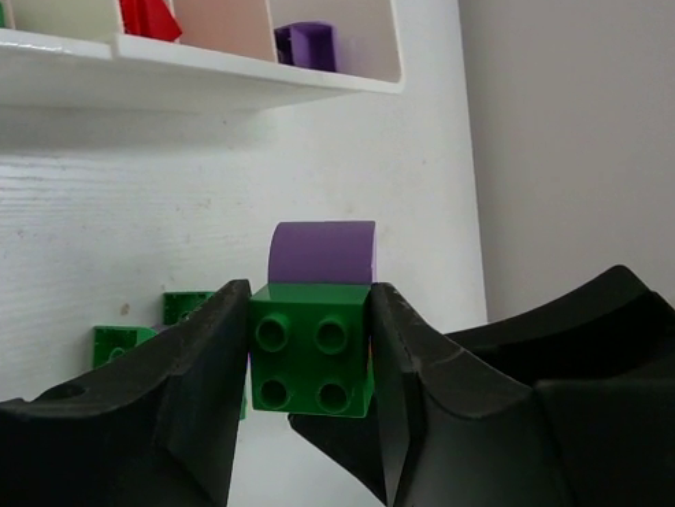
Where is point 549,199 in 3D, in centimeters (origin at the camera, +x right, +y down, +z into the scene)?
(28.7, -7.3, 71.8)

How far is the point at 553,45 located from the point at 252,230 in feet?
1.865

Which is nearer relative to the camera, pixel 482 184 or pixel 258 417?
pixel 258 417

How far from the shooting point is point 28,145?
0.709 feet

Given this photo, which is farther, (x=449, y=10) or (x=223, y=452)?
(x=449, y=10)

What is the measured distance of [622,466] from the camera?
0.031 meters

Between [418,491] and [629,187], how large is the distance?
0.704 meters

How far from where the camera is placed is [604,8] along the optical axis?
666 millimetres

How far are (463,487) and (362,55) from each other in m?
0.293

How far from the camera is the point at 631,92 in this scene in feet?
2.153

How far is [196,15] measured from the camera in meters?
0.266

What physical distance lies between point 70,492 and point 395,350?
5.7 centimetres

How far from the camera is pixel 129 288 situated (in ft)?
0.833

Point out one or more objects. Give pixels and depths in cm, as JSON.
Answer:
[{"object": "purple brick", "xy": [307, 40], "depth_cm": 29.8}, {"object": "green brick", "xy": [312, 369], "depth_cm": 14.0}]

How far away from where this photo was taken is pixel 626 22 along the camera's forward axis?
65.4 centimetres

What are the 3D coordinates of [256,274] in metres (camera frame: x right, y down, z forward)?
(-0.050, 0.013, 0.331)

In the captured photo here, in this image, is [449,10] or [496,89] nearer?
[449,10]

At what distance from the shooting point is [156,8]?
0.815 ft
